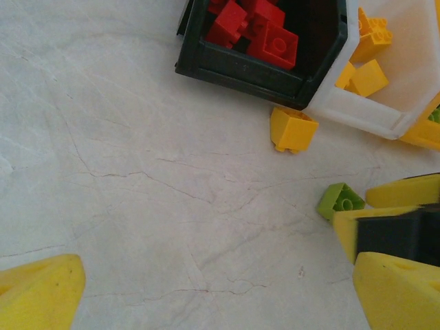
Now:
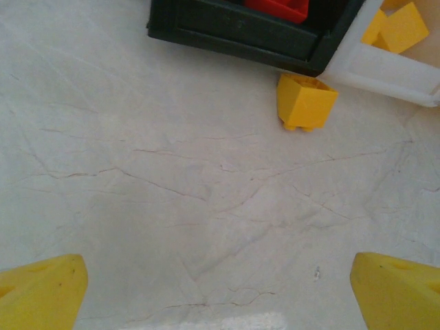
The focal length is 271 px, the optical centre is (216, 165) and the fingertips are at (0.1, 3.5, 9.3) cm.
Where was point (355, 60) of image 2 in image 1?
[331, 99]
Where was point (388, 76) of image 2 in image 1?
[357, 113]
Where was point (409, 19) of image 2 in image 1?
[373, 71]
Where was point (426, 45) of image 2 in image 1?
[387, 92]
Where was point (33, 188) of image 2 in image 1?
[76, 183]
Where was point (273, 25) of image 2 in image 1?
[269, 69]
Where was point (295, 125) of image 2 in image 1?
[284, 147]
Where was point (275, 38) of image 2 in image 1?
[270, 79]
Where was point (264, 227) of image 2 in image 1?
[258, 229]
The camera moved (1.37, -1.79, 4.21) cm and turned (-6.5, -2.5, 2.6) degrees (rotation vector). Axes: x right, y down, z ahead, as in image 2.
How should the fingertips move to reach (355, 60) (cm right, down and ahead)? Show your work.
Same point in image 1: (331, 99)
Lens distortion: small
With the camera's turn undone = (331, 99) rotated by (6.5, 2.5, -2.6) degrees = (346, 58)
Shift in x = 346 − 355 = -9 px, too small to triangulate
Depth ≈ 18.5 cm
Right of the camera ≈ 9.6 cm
Down from the camera ≈ -7.3 cm
Offset = (right, down, depth) − fingertips = (9.6, -7.3, 18.5) − (0.1, 3.5, 9.3) = (9.5, -10.8, 9.2) cm
If I closed now, would that point be between the fingertips? no
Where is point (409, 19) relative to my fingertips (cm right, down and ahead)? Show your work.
Same point in image 1: (373, 71)
Lens distortion: small, but the shift is too small to rely on once the turn is undone
Depth ≈ 22.3 cm
Right of the camera ≈ 16.1 cm
Down from the camera ≈ -12.2 cm
Offset = (right, down, depth) − fingertips = (16.1, -12.2, 22.3) − (0.1, 3.5, 9.3) = (16.0, -15.7, 13.0) cm
If I closed now, would that point be between the fingertips? no
